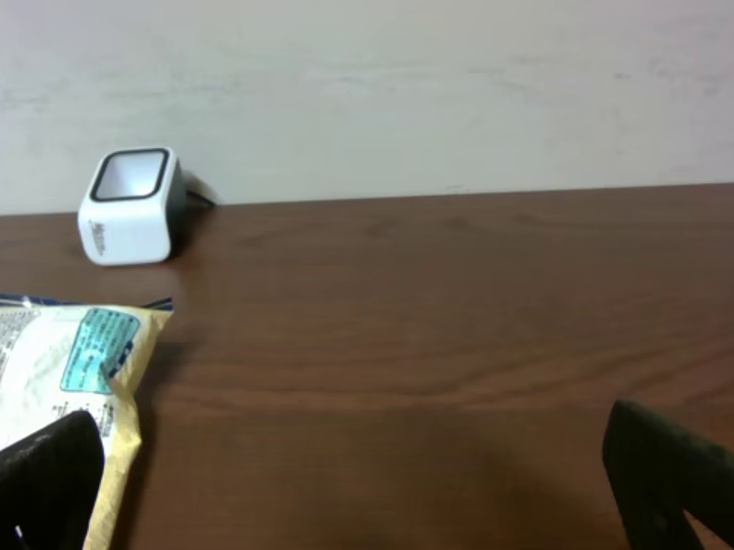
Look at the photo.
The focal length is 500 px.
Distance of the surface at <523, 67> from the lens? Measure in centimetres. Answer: 53.7cm
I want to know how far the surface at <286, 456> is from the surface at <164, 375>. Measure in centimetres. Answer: 12.3cm
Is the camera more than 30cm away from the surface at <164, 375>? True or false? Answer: true
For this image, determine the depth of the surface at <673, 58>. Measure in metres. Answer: 0.535m
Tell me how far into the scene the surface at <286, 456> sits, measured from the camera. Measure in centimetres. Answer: 29.0cm
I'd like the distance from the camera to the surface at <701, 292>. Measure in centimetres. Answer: 41.6cm
